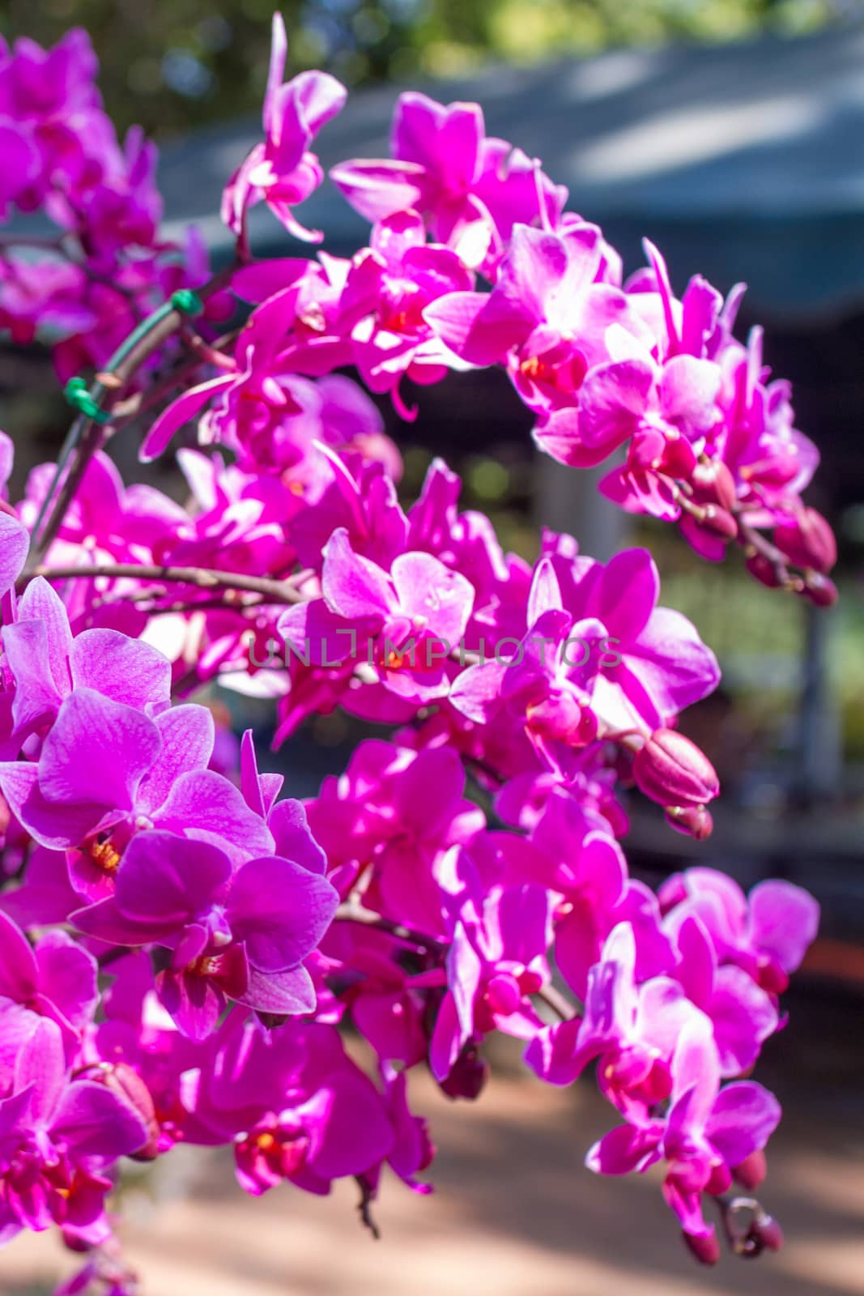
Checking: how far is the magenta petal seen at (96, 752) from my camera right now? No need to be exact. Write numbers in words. fifty-eight centimetres
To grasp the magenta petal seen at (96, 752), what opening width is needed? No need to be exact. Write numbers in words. four centimetres
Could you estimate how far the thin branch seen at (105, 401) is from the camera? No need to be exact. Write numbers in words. seventy-seven centimetres
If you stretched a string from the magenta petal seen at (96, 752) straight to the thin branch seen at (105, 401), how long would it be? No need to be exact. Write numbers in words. twenty-three centimetres
